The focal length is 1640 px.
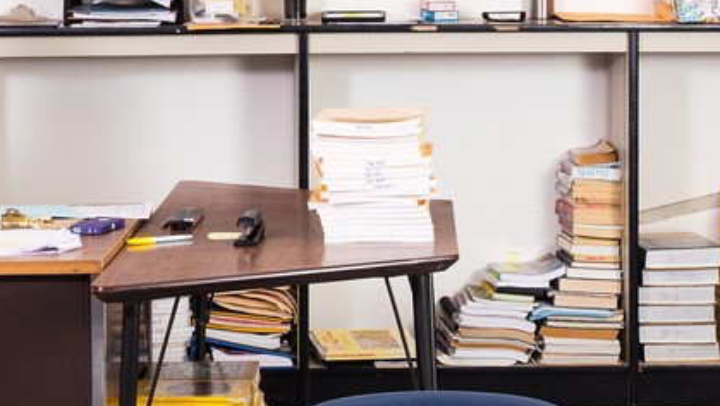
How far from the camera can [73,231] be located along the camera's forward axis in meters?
3.71

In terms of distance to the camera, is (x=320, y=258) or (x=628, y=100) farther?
(x=628, y=100)

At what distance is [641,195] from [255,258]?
256 centimetres

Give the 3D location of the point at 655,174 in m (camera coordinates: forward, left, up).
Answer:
(5.72, -1.01, 0.10)

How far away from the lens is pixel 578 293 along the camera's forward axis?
5.43 meters

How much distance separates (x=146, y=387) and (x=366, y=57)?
1.91 metres

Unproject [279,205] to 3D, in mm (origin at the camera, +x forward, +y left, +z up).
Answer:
(4133, 204, -7)

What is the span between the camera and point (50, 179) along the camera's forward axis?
18.1 ft

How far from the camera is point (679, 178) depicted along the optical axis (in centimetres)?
573

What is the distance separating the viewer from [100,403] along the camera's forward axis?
343cm

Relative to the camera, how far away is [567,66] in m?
5.64

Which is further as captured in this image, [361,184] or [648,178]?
[648,178]

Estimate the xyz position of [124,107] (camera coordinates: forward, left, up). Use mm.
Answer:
(5531, 801, 324)

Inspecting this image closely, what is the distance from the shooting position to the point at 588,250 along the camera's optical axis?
541cm

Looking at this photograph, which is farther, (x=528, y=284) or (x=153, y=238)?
(x=528, y=284)

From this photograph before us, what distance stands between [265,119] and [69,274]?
2.22 m

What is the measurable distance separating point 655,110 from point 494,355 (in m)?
1.03

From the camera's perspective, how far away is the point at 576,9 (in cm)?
557

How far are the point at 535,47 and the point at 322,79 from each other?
724 millimetres

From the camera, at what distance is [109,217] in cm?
389

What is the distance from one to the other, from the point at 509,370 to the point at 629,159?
2.56 ft
